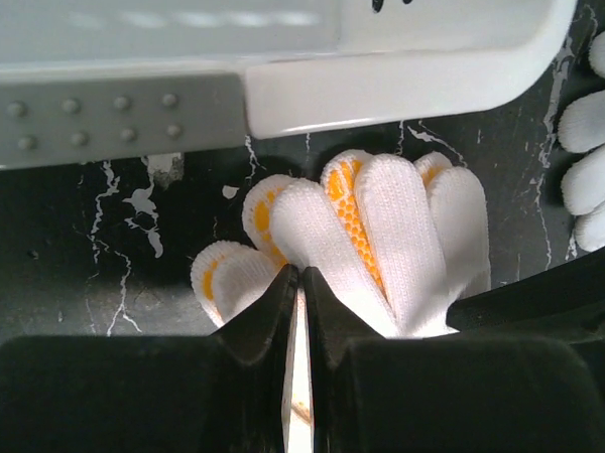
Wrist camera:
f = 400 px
Looking through the camera, the surface at [43, 26] is about 11 cm away.
The depth of the surface at [140, 333] is 15 cm.
The surface at [68, 243] appears at a camera distance of 13 cm.
From the lens, the surface at [440, 60] is about 7 cm away.
